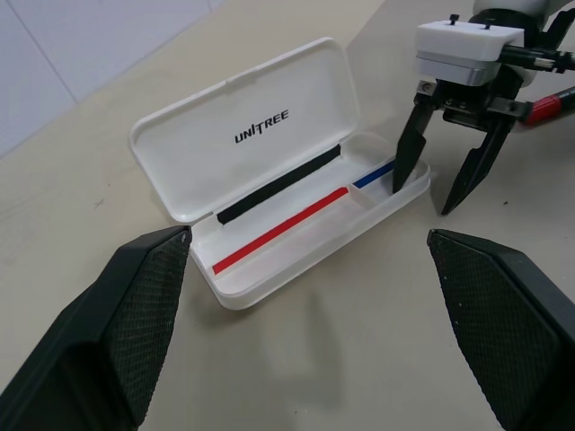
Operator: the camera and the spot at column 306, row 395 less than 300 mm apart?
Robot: Yep.
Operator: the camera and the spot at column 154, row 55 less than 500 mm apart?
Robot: Nope.
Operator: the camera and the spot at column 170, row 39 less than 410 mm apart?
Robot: Nope.
